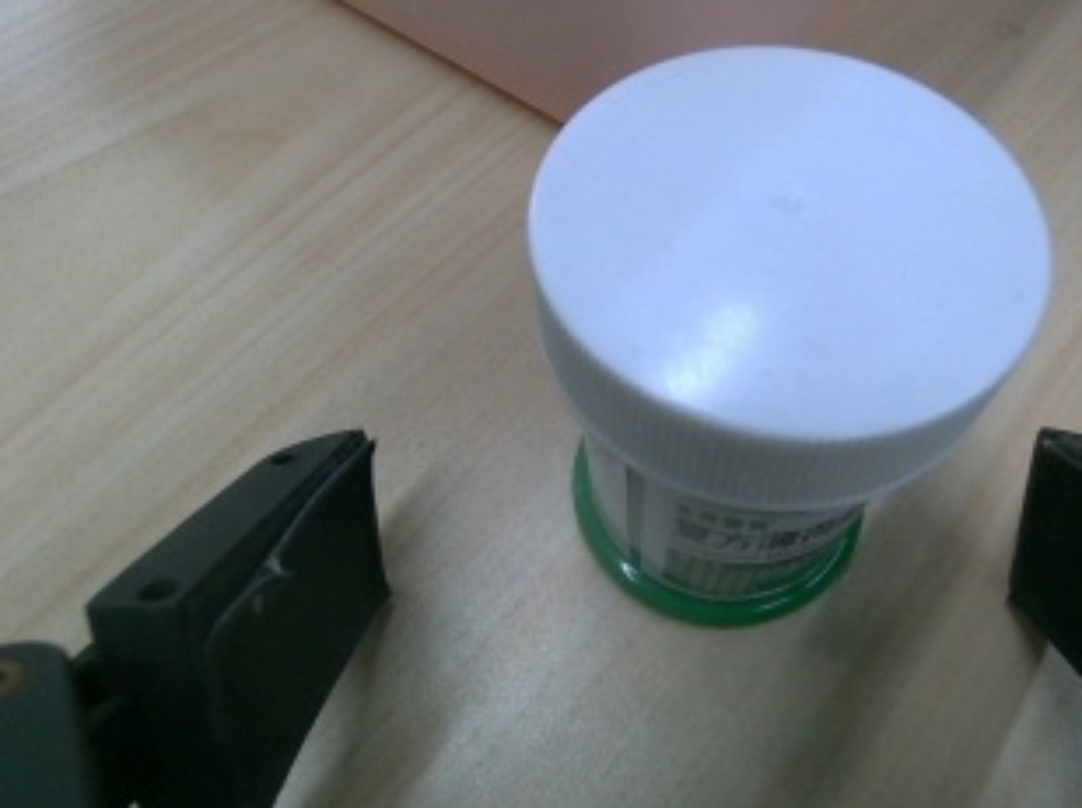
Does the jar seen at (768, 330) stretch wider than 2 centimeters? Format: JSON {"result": true}
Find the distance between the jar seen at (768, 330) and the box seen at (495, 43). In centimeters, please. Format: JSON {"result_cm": 10.9}
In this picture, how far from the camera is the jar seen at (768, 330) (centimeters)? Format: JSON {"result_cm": 5.4}
